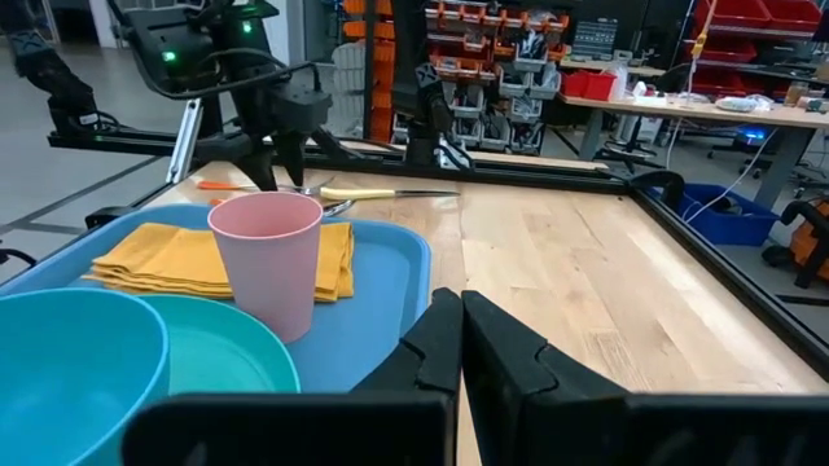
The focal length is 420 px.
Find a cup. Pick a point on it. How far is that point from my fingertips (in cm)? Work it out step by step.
Where the fingertips would meet: pixel (456, 307), depth ≈ 10.9 cm
Cup: pixel (266, 221), depth ≈ 36.0 cm
Forward = object depth − fingertip depth = 36.0 − 10.9 = 25.1 cm
Right of the fingertips ≈ -13.9 cm
Down from the fingertips ≈ -3.1 cm
Straight-line distance = √(forward² + right² + down²) = √(25.1² + (-13.9)² + (-3.1)²) = 28.9 cm
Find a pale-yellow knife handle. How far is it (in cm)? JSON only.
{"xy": [329, 193], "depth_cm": 62.2}
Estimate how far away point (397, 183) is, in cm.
70.2
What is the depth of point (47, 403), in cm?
25.7
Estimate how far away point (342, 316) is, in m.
0.394
